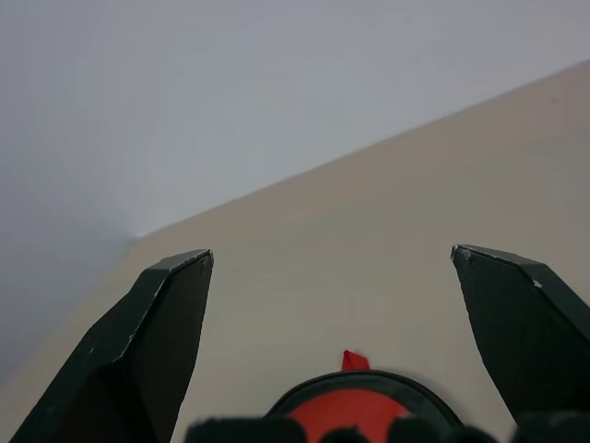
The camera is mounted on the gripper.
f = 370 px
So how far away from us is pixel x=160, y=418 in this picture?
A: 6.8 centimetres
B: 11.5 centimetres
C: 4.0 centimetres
A

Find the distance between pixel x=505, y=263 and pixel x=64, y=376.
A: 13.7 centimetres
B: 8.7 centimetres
B

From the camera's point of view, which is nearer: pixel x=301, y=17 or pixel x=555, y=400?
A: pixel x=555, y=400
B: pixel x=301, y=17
A

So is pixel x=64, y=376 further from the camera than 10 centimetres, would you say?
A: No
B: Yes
A

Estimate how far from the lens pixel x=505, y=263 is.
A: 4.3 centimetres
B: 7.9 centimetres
B

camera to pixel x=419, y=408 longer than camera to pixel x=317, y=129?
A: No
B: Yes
A

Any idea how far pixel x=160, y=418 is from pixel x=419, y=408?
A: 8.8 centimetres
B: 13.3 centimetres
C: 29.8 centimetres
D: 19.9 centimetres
D

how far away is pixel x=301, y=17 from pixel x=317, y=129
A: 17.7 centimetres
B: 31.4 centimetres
A

